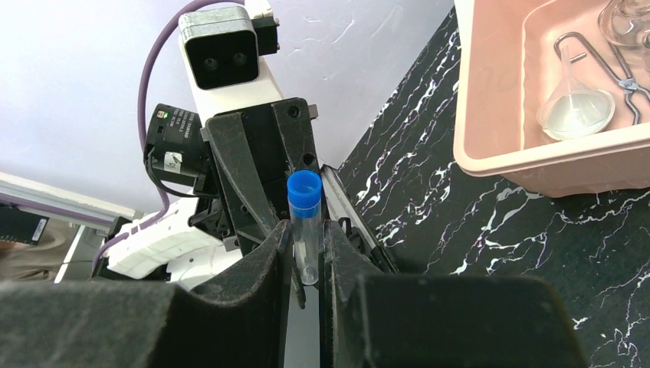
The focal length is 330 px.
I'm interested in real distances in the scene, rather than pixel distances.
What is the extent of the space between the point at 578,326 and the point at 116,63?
73.2cm

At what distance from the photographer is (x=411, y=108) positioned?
62.5cm

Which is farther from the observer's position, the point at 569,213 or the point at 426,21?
the point at 426,21

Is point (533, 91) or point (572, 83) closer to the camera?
point (572, 83)

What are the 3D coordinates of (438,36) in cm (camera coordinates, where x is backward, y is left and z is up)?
(-63.8, -21.7, 29.1)

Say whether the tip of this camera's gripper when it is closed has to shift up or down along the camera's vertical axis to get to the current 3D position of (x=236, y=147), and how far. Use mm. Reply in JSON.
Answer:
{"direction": "up", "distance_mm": 41}

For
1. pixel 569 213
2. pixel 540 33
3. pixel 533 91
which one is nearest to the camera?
pixel 569 213

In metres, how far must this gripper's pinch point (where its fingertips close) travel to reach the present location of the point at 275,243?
0.041

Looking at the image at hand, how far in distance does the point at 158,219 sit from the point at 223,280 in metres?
0.375

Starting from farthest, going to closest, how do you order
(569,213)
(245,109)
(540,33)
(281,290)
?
1. (540,33)
2. (569,213)
3. (245,109)
4. (281,290)

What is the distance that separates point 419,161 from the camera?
0.559m

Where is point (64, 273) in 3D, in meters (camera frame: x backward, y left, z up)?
(-0.767, 0.609, -0.201)

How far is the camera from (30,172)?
2.006 ft

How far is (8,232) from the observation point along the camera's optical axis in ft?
2.360

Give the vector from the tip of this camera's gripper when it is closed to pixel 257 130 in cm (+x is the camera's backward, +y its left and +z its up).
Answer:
(-6.3, 3.5, 5.3)

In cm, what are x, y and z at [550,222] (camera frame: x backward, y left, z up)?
(-36.3, -24.8, -3.9)

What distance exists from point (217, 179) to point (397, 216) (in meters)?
0.356

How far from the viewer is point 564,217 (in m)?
0.354

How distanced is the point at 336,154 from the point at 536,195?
0.458m

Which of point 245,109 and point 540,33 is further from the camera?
point 540,33

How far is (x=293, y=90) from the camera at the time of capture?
0.677m

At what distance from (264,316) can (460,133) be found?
0.996 ft

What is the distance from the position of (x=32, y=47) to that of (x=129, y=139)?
19.1 centimetres

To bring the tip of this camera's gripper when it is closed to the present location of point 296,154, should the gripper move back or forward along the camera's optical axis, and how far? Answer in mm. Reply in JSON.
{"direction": "forward", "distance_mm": 57}

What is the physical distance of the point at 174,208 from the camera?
1.298ft

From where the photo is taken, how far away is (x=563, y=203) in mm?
360

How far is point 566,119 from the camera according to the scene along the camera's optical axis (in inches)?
13.61
